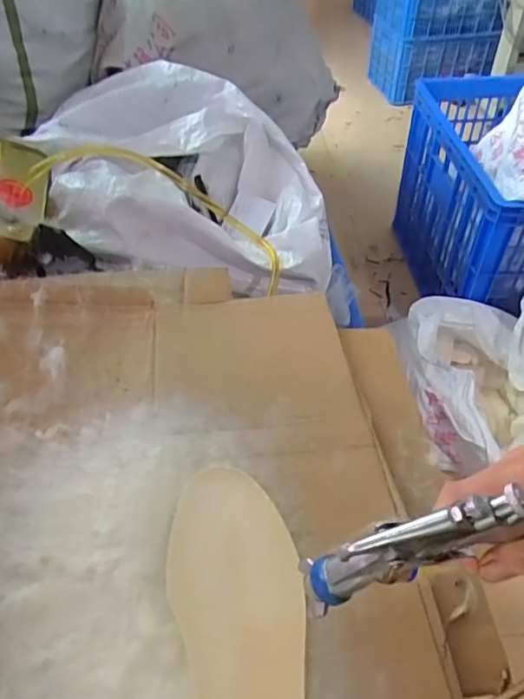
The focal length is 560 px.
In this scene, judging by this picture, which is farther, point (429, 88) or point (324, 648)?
point (429, 88)

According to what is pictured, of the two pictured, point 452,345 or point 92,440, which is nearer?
point 92,440

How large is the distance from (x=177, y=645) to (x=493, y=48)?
2733mm

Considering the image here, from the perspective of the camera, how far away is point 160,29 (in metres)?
1.007

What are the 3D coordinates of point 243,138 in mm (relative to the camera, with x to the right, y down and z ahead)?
(-29, -323, 856)

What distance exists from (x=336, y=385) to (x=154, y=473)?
0.618ft

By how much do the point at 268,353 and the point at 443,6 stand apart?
2290mm

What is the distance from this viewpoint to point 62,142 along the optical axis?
796 millimetres

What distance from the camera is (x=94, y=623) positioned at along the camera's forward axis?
38.7 cm

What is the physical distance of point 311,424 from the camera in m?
0.508

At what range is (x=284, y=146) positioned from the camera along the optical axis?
87.5 cm

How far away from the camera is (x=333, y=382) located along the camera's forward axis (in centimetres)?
54.0

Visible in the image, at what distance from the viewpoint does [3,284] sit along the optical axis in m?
0.591

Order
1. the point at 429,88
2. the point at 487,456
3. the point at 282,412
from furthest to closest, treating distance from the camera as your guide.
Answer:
the point at 429,88 > the point at 487,456 > the point at 282,412

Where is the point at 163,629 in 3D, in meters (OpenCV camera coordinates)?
(-0.067, 0.191, 0.381)

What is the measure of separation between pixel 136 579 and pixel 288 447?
0.537ft

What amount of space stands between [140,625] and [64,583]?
0.068 meters

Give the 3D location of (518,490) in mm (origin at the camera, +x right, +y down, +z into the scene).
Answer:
(121, 67, 264)

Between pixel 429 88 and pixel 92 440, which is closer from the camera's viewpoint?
pixel 92 440

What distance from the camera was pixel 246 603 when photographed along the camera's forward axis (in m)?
0.385

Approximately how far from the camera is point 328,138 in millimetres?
2244

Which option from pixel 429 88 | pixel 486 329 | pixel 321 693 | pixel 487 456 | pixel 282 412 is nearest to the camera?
pixel 321 693

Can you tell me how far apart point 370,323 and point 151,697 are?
1.374 meters
